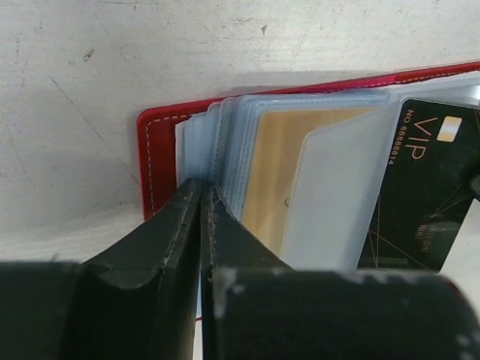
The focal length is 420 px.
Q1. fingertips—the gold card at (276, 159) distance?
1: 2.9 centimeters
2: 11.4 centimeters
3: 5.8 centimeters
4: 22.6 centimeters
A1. 1: 2.9 centimeters

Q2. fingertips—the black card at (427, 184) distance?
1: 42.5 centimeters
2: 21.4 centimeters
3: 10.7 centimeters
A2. 3: 10.7 centimeters

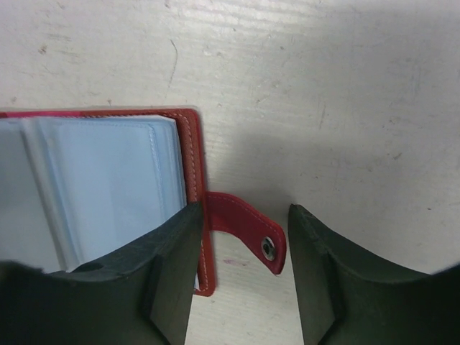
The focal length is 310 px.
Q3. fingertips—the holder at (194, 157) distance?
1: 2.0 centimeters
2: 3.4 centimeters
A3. 2: 3.4 centimeters

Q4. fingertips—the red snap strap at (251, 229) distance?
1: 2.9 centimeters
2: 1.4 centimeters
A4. 2: 1.4 centimeters

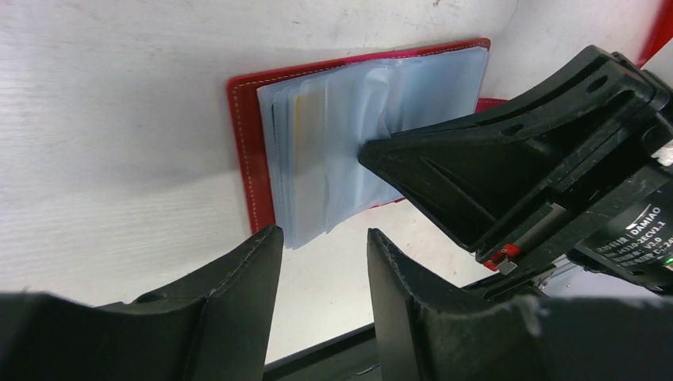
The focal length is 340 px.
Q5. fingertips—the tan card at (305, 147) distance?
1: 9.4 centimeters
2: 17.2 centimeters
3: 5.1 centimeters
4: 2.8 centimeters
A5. 3: 5.1 centimeters

